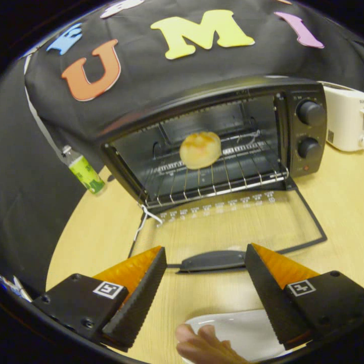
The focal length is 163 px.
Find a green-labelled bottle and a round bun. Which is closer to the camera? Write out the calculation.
Green-labelled bottle: at (84, 170), depth ≈ 37.7 cm
Round bun: at (200, 149), depth ≈ 24.1 cm
Depths: 24.1 < 37.7
Closer to the camera: round bun
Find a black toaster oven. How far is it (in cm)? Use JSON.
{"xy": [307, 125], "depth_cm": 17.5}
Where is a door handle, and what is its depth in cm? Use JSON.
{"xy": [212, 261], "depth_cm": 15.4}
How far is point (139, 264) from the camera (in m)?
0.102
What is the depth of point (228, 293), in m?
0.153
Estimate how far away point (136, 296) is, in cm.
6.2
